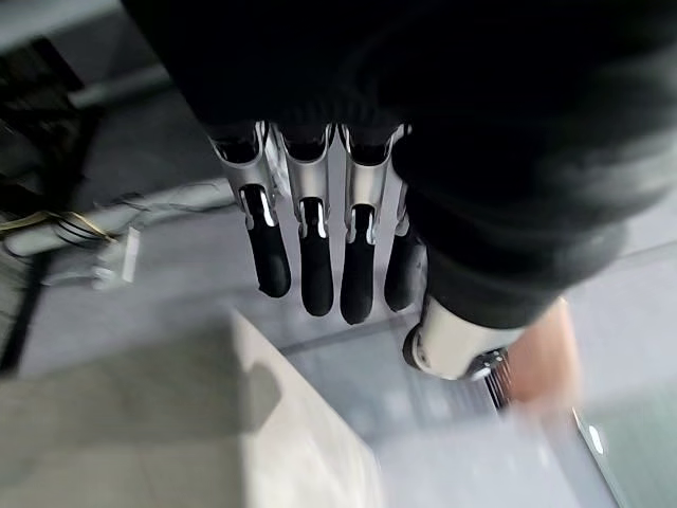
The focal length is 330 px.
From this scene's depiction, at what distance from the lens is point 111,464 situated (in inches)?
4.65

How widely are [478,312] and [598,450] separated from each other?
589mm

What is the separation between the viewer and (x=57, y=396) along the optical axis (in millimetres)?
135

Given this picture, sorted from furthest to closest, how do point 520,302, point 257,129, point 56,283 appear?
point 56,283, point 257,129, point 520,302

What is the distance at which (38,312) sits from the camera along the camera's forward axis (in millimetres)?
772

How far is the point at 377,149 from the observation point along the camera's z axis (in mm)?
111

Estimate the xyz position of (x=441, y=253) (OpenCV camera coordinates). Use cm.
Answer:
(2.2, -0.5, 7.5)

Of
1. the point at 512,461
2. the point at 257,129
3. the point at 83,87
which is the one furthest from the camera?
the point at 83,87

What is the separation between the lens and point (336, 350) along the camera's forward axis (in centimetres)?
62.7

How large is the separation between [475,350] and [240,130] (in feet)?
0.330

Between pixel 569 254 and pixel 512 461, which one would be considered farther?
pixel 512 461

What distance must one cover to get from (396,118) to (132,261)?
915 mm

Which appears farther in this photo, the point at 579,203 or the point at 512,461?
the point at 512,461

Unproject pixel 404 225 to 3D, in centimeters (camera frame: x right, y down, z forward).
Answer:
(1.9, -1.6, 10.8)

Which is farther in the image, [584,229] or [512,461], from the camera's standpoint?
[512,461]

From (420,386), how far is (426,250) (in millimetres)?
546

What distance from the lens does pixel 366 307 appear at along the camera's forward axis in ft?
0.467

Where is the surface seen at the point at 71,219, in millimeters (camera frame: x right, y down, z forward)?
(-676, -134, 815)

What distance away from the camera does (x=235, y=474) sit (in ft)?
0.364

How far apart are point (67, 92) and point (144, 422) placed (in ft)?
4.264

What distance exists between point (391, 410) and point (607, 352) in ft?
1.215

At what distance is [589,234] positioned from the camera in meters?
0.058

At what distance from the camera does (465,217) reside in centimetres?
6.4
